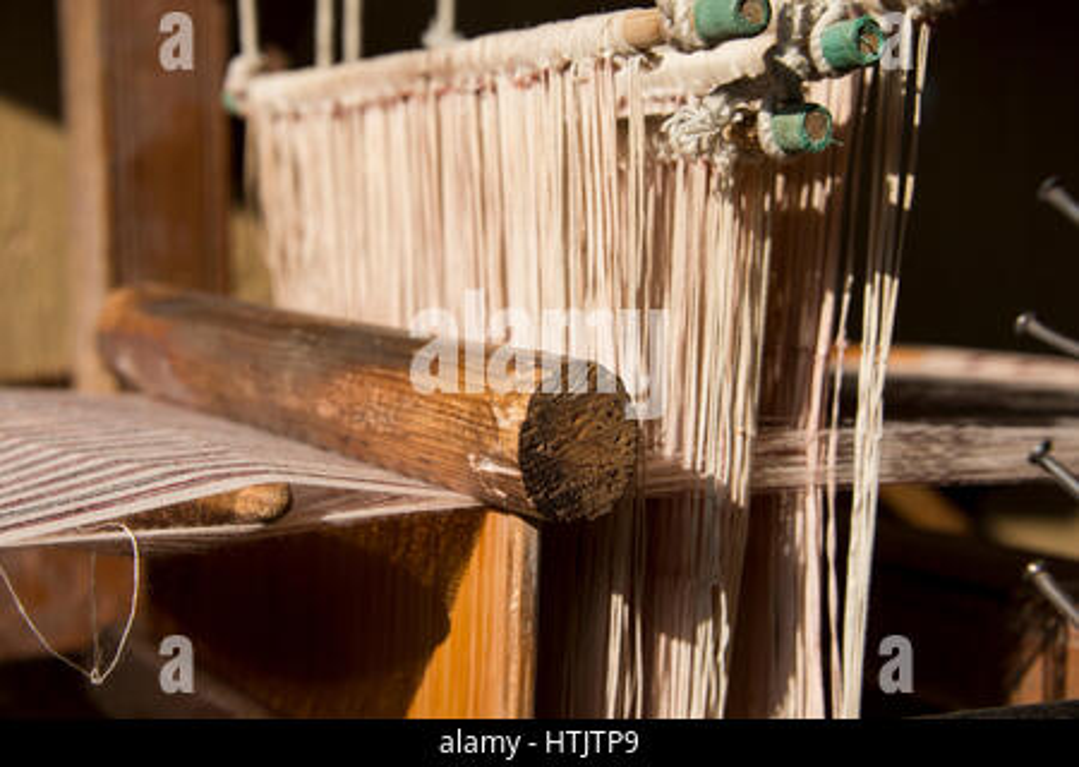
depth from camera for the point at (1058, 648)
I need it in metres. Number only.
0.984
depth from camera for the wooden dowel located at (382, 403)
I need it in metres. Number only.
0.875
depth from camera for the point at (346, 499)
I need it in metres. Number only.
0.815
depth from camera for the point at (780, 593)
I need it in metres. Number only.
0.903
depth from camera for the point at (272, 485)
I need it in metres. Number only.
0.792
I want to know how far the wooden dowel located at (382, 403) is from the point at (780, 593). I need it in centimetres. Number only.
20.7
